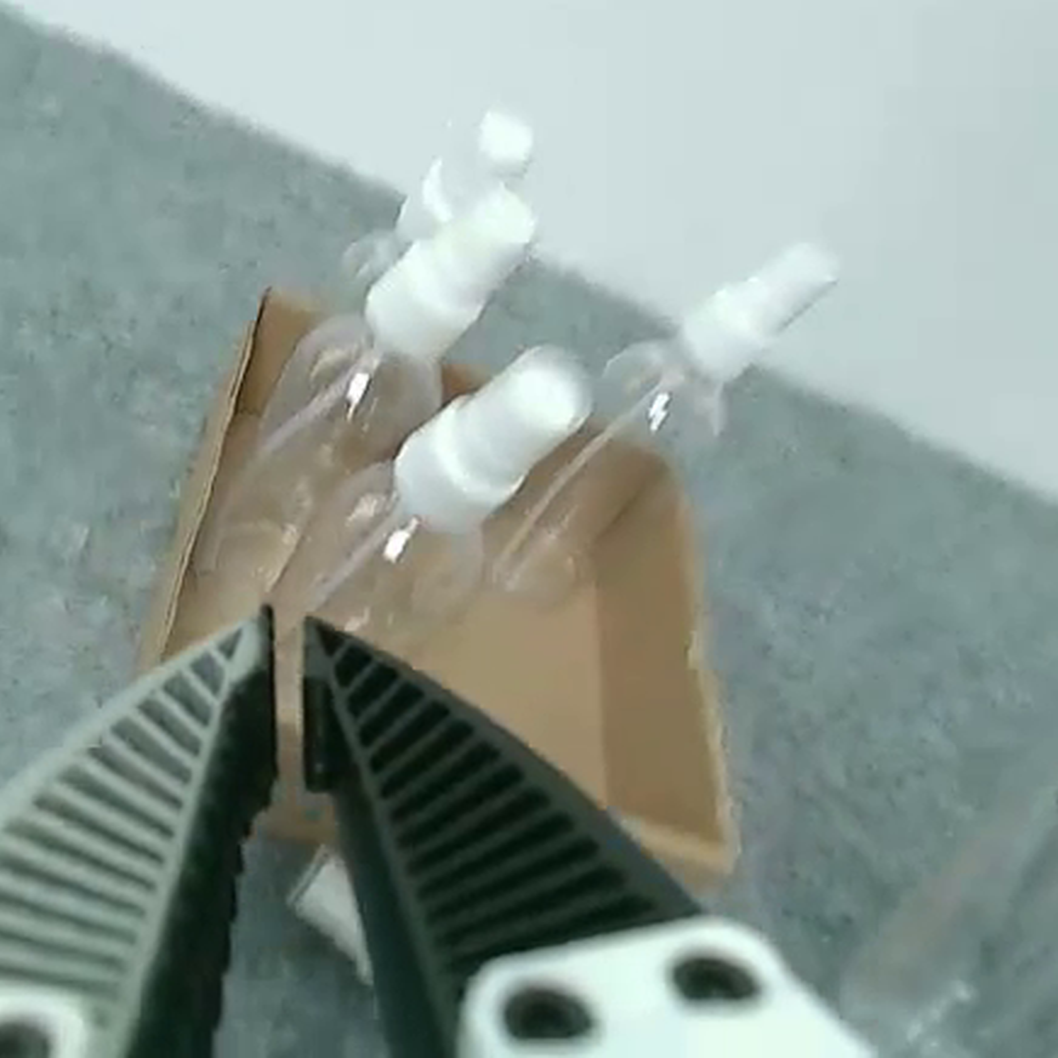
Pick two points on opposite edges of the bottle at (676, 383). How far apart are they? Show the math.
Actual size ≈ 16.9 cm
Edges: (496, 576), (806, 245)
Apparent size = √((806 - 496)² + (576 - 245)²) = 453 px
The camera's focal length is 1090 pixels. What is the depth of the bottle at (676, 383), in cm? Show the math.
Depth = focal length · actual size / apparent size = 1090 · 16.9 / 453 = 40.7 cm
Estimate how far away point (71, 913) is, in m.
0.09
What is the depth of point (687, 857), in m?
0.32
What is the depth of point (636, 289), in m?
0.62
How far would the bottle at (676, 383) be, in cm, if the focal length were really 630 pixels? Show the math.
Depth = focal length · actual size / apparent size = 630 · 16.9 / 453 = 23.5 cm
